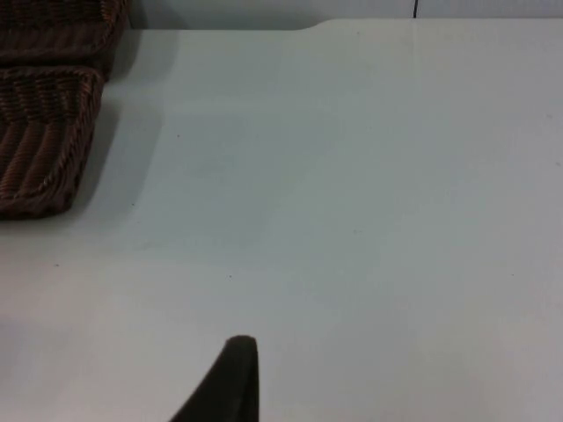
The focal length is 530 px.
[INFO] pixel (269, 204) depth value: 52.1 centimetres
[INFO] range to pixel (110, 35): 62.3 centimetres
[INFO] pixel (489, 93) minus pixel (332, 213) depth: 10.0 centimetres
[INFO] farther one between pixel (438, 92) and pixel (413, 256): pixel (438, 92)
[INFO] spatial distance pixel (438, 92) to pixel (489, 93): 5.6 centimetres
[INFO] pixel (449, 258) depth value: 46.7 centimetres
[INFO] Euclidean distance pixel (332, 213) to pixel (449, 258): 11.4 centimetres
